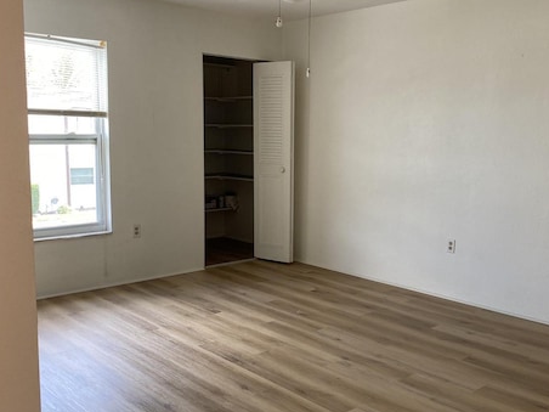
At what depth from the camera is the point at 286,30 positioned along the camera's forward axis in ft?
20.2

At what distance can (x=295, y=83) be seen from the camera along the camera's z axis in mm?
6050

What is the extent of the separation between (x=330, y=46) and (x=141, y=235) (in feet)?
8.45

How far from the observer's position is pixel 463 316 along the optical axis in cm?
442

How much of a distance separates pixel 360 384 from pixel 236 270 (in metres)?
2.80

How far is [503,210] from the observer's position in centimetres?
444

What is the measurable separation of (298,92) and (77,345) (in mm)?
3456

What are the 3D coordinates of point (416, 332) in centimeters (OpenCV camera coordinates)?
(101, 90, 406)

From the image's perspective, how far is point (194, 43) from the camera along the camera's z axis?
554 cm

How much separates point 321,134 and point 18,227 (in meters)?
4.94

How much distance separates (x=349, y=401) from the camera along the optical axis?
9.85ft

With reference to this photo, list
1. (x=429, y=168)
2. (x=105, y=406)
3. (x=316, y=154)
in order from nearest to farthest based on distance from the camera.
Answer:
(x=105, y=406)
(x=429, y=168)
(x=316, y=154)

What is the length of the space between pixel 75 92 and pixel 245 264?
2.40m

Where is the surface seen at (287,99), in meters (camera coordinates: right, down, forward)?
(0.13, -1.09, 5.88)

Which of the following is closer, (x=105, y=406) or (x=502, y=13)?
(x=105, y=406)

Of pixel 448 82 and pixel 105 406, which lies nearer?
pixel 105 406

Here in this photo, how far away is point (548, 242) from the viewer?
4185 millimetres

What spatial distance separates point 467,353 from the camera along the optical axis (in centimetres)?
368

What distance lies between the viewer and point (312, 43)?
585 cm

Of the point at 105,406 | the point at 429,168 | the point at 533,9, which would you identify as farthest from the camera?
the point at 429,168

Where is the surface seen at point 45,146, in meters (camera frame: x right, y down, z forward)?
(-1.88, -0.49, 4.79)

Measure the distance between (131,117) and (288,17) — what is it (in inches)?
75.5

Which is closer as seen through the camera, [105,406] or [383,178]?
[105,406]
